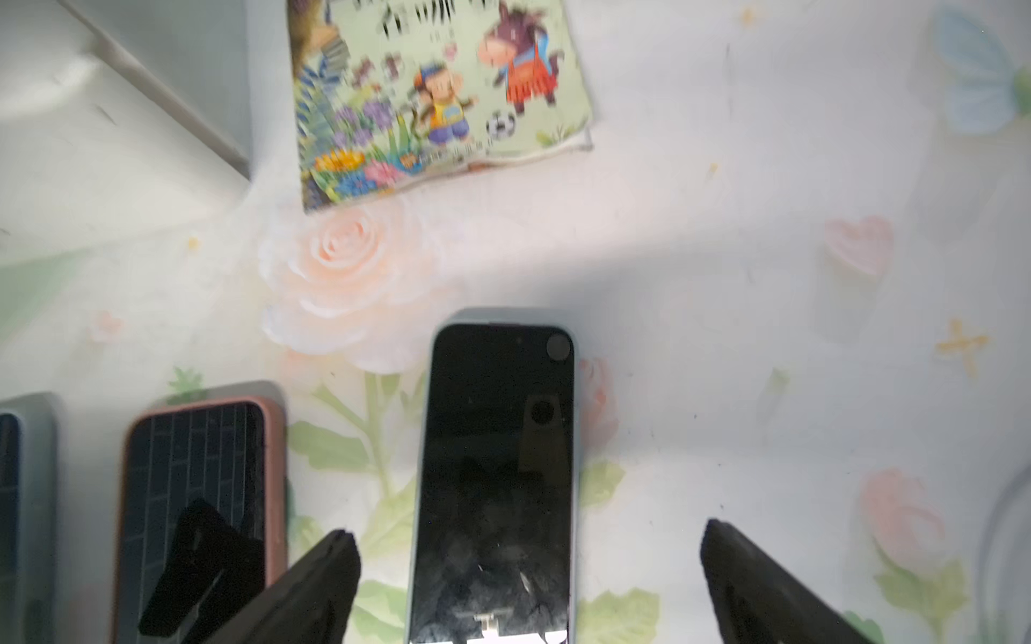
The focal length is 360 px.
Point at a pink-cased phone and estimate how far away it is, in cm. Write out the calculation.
Location: (188, 452)
Endpoints: (118, 521), (284, 518)
Apparent size = sqrt((284 - 118)^2 + (521 - 518)^2) = 166 px
True size ≈ 7.5 cm
Distance from the camera = focal length * true size / apparent size = 360 * 7.5 / 166 = 16.3 cm
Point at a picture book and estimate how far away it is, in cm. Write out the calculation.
Location: (435, 88)
Endpoints: (295, 105), (583, 83)
Apparent size = sqrt((583 - 295)^2 + (105 - 83)^2) = 289 px
True size ≈ 17.5 cm
Distance from the camera = focal length * true size / apparent size = 360 * 17.5 / 289 = 21.8 cm
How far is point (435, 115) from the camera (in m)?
0.215
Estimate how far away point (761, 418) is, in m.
0.179
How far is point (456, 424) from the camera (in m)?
0.176
